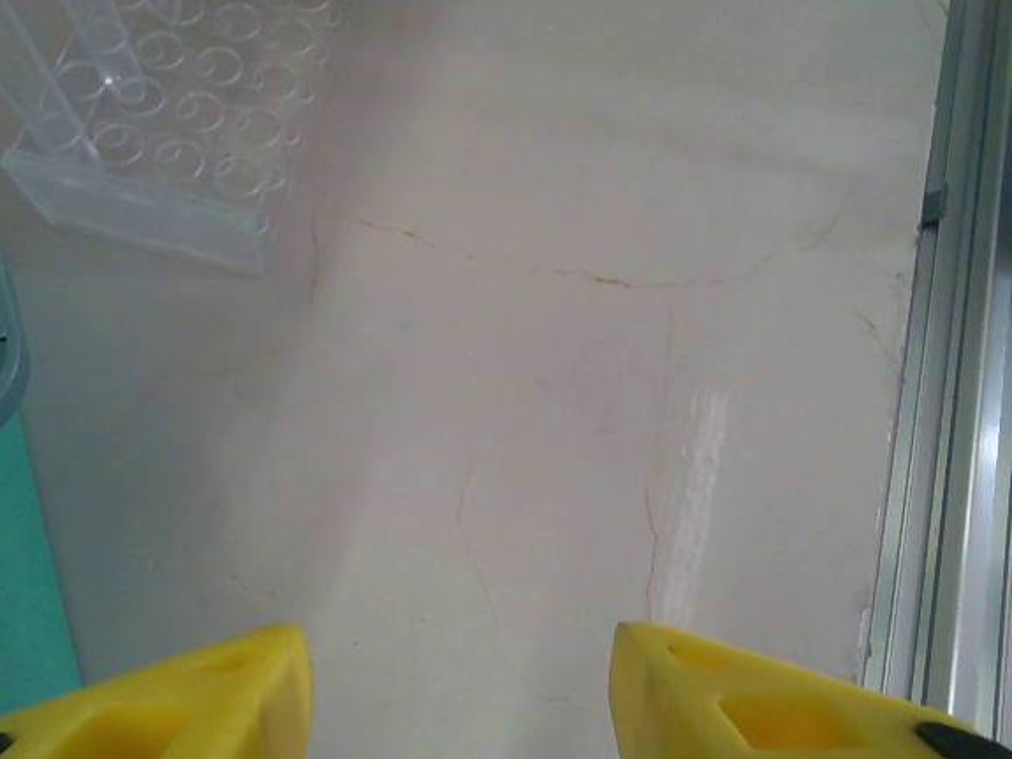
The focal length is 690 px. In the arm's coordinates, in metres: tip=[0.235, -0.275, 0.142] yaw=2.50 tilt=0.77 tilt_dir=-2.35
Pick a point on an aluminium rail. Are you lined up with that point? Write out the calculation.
Aluminium rail: at (951, 423)
Spot straight below the gripper: (408, 642)
Offset right in the image ≈ 0.206 m
Offset up in the image ≈ 0.077 m
Image right, in the arm's axes = (cos(yaw), sin(yaw)) = (cos(2.50), sin(2.50)) = (-0.801, 0.598)
Image up, in the arm's axes = (-sin(yaw), cos(yaw)) = (-0.598, -0.801)
Move = offset right · image right + offset up · image up = 0.206 · (-0.801, 0.598) + 0.077 · (-0.598, -0.801) = (-0.211, 0.062) m
Target = tip + move = (0.235, -0.275) + (-0.211, 0.062) = (0.024, -0.213) m
Distance to move = √((-0.211)² + 0.062²) = 0.220 m
Lined up (within 0.02 m)? 0.220 ≥ 0.02, so no
